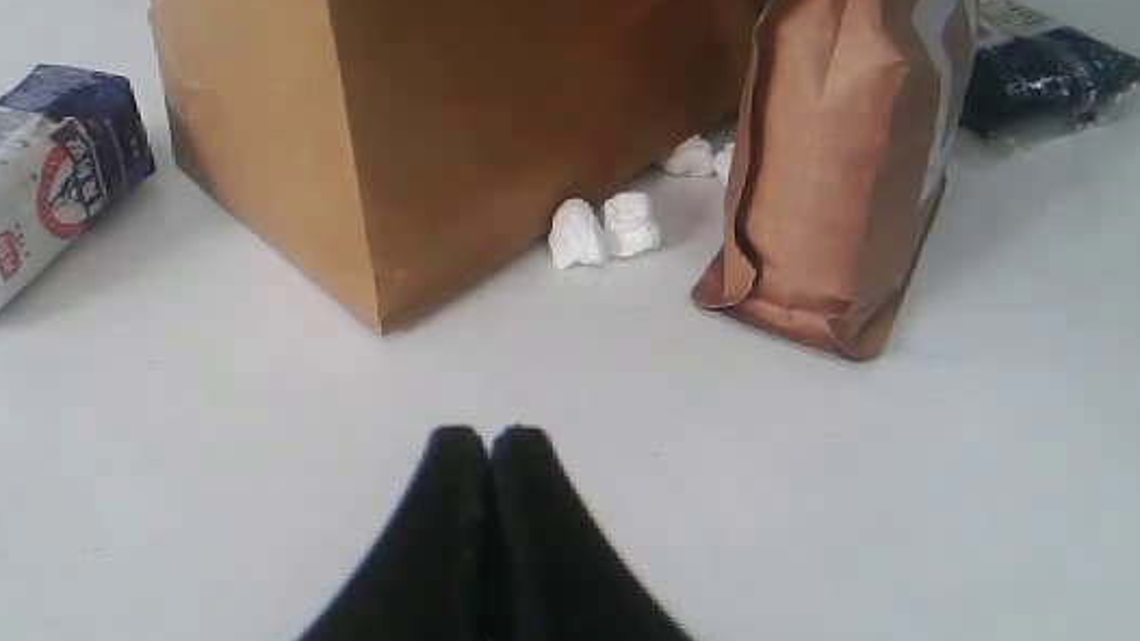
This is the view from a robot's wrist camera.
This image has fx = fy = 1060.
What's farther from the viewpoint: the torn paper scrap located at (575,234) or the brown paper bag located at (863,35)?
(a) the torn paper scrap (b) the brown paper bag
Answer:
a
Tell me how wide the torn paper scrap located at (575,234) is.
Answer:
2 cm.
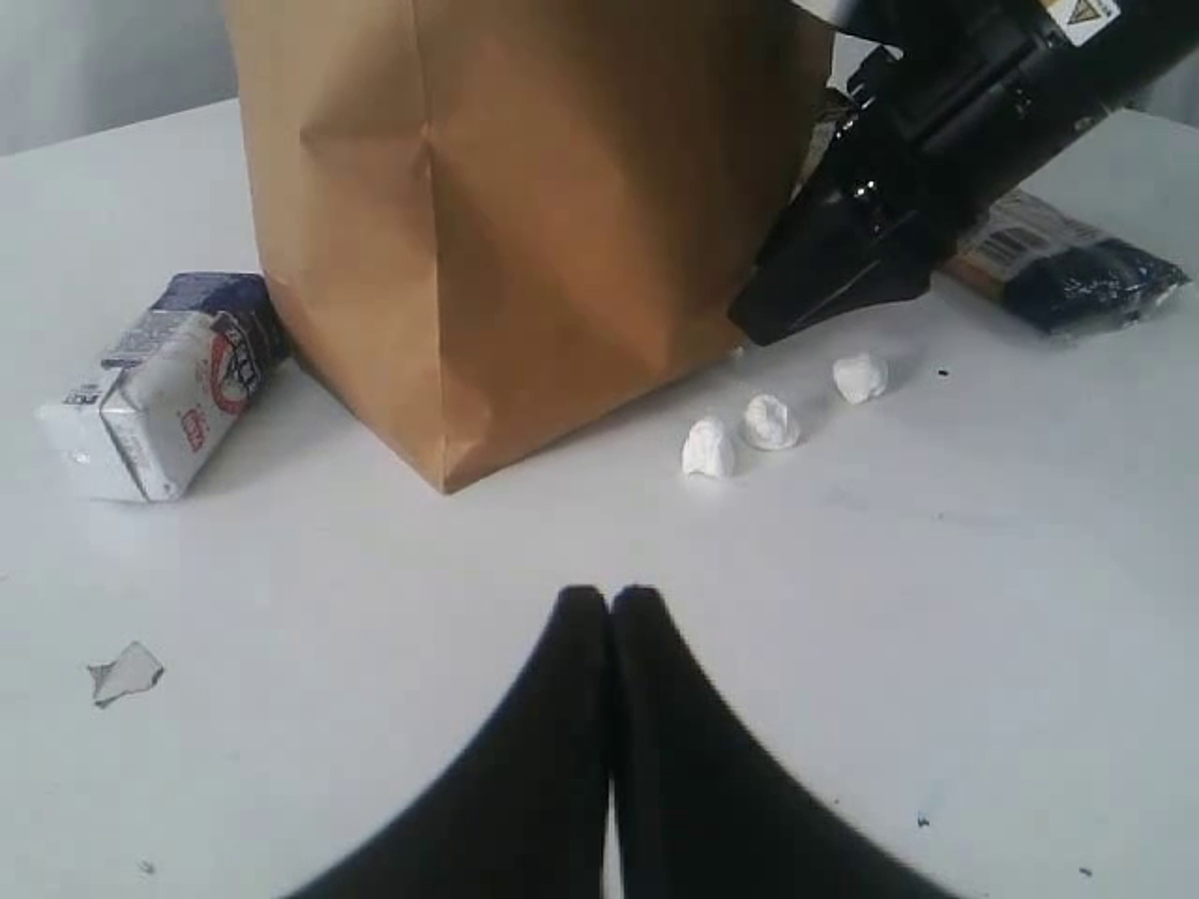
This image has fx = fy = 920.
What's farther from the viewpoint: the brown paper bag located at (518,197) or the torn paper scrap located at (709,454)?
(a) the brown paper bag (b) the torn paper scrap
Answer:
b
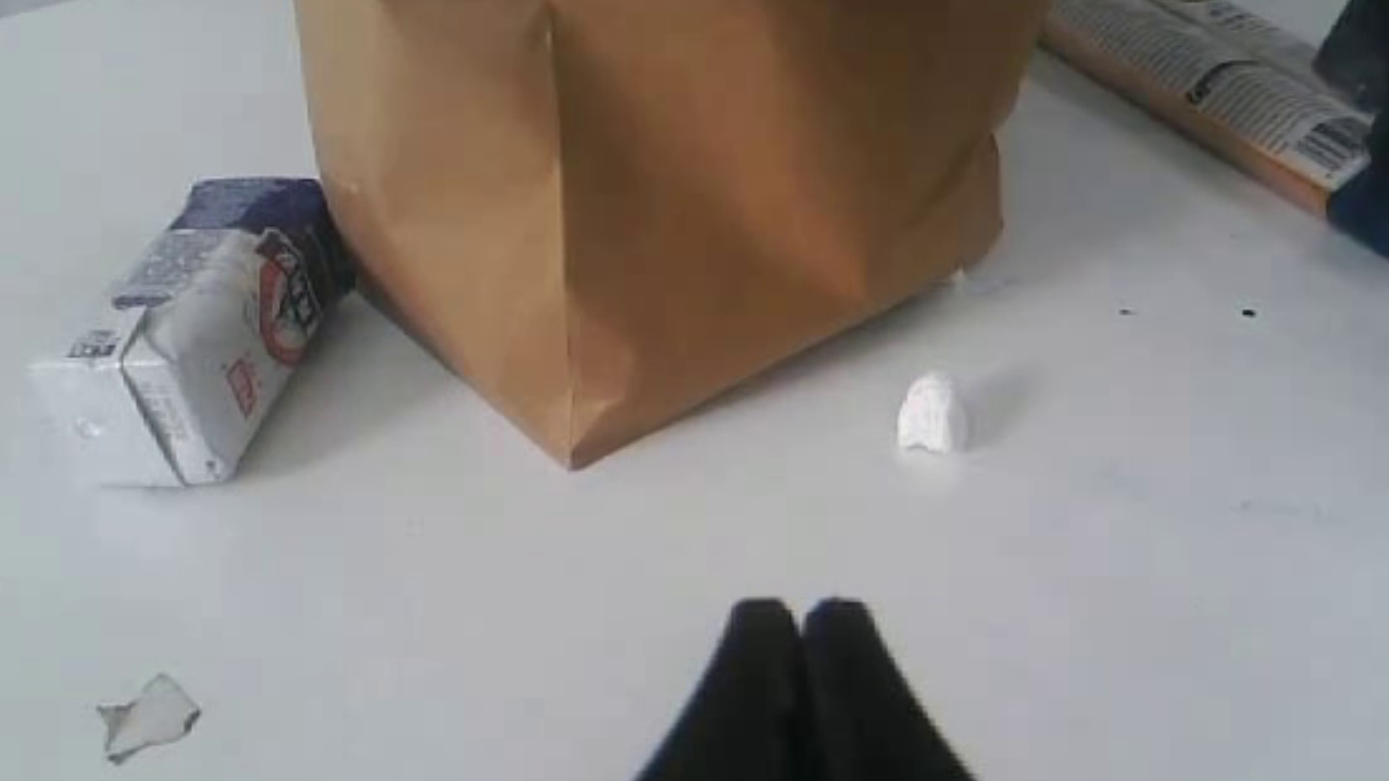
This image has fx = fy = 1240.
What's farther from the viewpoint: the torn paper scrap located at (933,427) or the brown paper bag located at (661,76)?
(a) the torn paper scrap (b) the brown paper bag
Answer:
a
